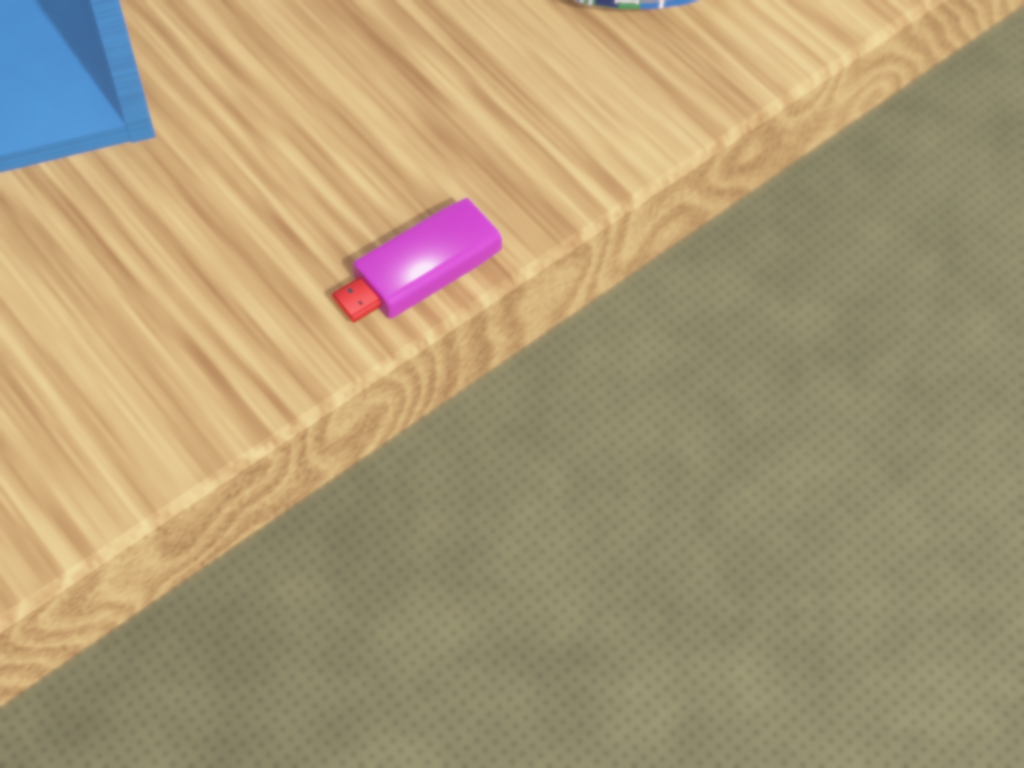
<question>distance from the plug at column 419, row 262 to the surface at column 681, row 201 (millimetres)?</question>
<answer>67 millimeters</answer>
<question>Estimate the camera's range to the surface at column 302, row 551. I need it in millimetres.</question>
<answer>1196 millimeters</answer>
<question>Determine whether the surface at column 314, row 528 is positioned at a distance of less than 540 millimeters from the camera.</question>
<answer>nope</answer>
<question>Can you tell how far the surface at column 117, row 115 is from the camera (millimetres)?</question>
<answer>360 millimeters</answer>
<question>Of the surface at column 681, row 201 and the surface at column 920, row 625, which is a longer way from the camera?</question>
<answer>the surface at column 920, row 625</answer>
